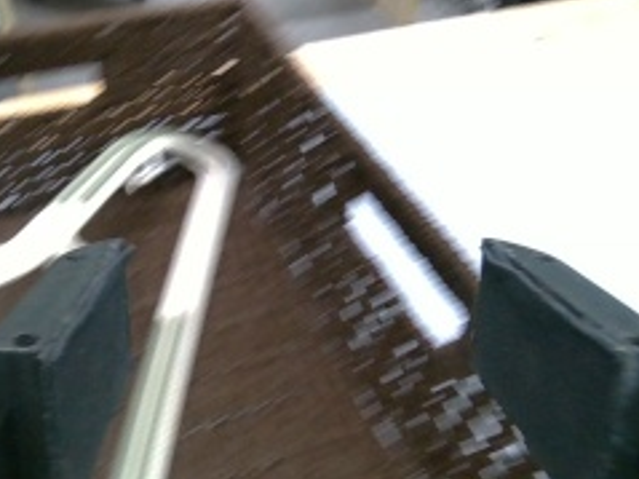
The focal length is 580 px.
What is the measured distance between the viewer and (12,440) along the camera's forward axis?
0.210 ft

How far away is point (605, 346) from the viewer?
7.4 cm

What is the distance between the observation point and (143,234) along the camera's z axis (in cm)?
34.7

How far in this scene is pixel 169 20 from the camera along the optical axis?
31.5cm

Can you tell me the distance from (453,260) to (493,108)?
0.325m

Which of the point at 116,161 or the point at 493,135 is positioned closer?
the point at 116,161

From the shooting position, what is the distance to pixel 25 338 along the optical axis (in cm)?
6.6

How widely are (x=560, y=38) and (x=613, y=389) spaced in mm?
596

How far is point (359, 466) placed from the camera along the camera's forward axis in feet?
0.888

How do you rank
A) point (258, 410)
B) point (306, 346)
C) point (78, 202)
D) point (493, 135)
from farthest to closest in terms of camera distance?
point (493, 135) > point (78, 202) > point (306, 346) > point (258, 410)

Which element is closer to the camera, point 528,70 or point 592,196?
point 592,196

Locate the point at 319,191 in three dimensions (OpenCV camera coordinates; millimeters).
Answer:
(-1, -24, 294)

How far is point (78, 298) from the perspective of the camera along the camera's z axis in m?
0.076

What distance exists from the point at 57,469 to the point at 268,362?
0.238 metres

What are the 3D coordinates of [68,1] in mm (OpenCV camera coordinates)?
(-782, -743, 1720)

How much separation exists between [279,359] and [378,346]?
0.188ft

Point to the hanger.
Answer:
[167,287]

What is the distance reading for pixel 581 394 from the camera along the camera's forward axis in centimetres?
7.9
